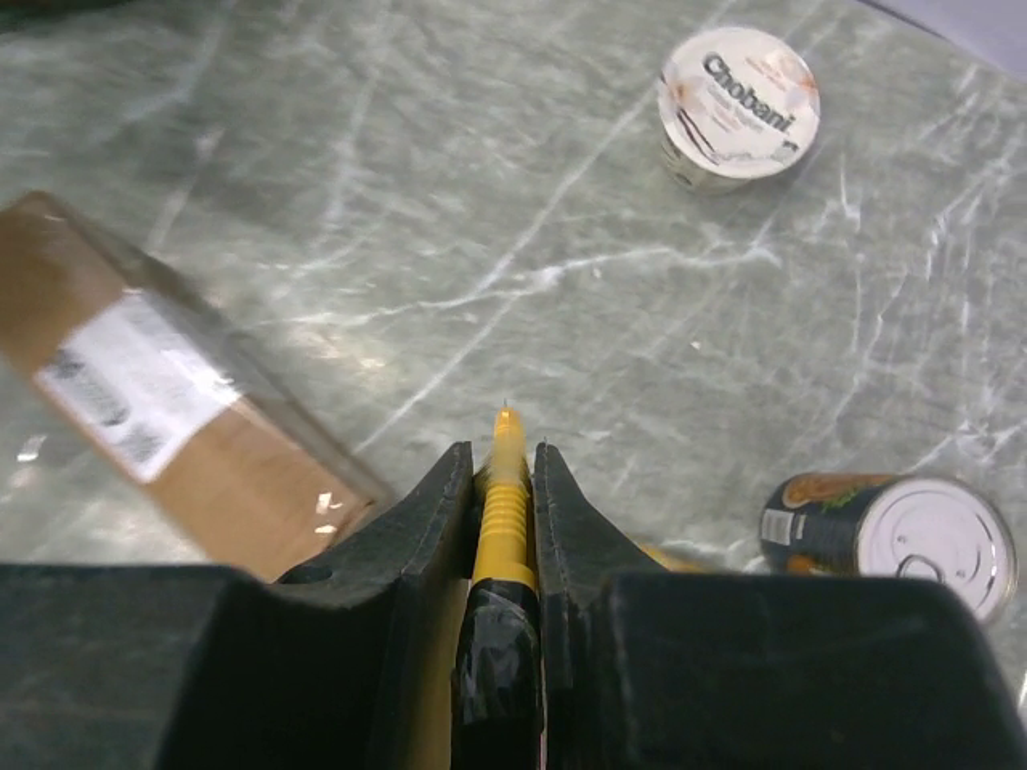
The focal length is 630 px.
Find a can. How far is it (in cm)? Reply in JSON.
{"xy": [735, 95], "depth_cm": 36.6}
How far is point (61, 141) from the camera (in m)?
0.396
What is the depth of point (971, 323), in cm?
40.9
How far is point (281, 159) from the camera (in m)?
0.401
